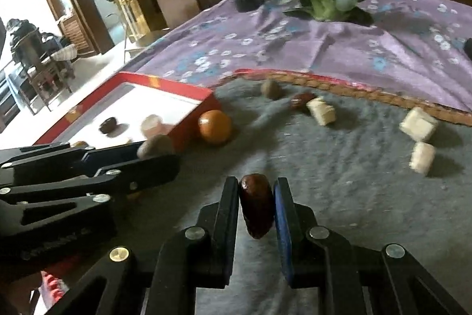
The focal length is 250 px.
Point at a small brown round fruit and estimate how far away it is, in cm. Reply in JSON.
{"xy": [256, 195], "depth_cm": 11.2}
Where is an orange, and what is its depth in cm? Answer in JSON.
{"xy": [216, 126], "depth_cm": 23.4}
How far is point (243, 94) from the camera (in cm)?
29.4
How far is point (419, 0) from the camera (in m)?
0.437
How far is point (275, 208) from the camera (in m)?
0.109
